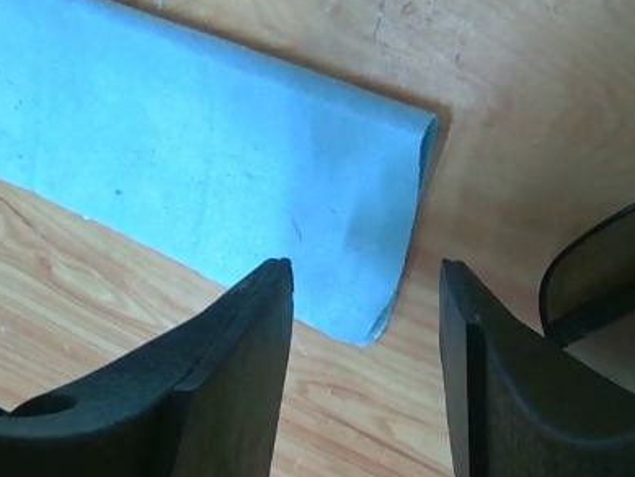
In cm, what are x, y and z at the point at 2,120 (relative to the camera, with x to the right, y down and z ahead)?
(-8.9, -3.4, 20.9)

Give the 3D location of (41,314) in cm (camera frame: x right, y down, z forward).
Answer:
(-8.8, 2.4, 24.0)

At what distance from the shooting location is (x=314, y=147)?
0.160 m

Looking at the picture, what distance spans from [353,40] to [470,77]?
27 millimetres

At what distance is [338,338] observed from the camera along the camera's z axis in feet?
0.596

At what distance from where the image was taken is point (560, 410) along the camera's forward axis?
0.071m

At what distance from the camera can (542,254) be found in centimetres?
14.6

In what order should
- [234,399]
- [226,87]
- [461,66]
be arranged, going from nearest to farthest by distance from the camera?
[234,399] < [461,66] < [226,87]

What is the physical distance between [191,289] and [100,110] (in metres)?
0.054

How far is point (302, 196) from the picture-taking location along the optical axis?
0.550 ft

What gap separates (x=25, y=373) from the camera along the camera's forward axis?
0.258 m

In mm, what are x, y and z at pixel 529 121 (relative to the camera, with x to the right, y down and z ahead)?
(43, -23, 135)

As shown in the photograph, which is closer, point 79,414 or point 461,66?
point 79,414

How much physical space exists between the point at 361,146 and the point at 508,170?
3.2cm

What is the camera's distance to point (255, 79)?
0.512 feet

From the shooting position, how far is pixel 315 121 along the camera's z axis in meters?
0.156

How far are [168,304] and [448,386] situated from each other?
0.341 ft

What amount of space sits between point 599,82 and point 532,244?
37 mm

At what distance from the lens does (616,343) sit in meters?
0.145

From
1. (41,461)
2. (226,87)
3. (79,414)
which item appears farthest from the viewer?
(226,87)

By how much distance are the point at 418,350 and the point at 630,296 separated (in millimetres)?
54

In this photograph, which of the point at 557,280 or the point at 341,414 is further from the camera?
the point at 341,414

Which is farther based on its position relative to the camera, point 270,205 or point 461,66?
point 270,205
